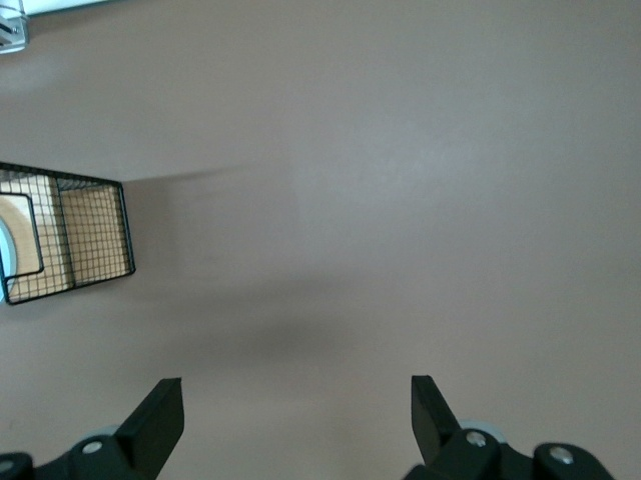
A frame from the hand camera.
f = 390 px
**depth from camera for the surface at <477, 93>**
60.0cm

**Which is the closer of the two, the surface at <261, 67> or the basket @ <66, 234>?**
the basket @ <66, 234>

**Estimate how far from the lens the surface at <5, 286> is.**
48.5cm

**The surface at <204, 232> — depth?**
65.4cm

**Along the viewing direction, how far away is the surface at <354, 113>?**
61.9cm

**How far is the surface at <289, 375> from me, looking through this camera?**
65.9cm

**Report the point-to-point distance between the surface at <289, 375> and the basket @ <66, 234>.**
40.1cm

